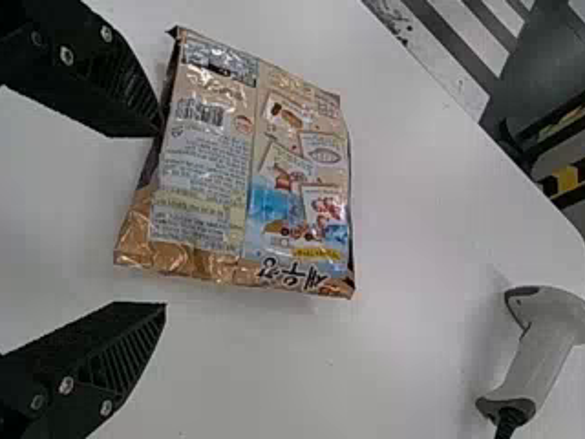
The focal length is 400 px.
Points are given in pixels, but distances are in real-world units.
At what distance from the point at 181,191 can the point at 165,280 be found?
6.3cm

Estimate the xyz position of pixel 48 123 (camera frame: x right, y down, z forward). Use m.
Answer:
(-0.166, -0.066, 0.273)

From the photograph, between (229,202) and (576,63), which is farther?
(576,63)

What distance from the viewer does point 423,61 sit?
89.51 inches

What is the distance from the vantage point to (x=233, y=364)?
0.880 feet

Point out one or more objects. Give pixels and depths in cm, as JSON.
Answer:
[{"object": "scanner", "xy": [543, 352], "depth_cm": 34.8}, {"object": "bag", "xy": [247, 172], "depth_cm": 28.6}]

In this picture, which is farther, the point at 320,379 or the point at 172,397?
the point at 320,379

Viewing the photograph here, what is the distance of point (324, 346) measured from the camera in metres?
0.308

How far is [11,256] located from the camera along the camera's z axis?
23.1 cm

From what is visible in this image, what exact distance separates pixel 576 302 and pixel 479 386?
0.122 metres

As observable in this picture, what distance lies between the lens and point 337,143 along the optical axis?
345mm

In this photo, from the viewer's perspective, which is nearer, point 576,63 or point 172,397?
point 172,397

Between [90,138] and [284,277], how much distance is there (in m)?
0.169

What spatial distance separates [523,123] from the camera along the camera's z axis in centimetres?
265.3

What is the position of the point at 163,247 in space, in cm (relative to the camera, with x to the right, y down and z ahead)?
(-8.0, 1.8, 24.8)

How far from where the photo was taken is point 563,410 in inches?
17.36

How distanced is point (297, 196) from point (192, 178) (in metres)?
0.078

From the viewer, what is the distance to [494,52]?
2.933 metres
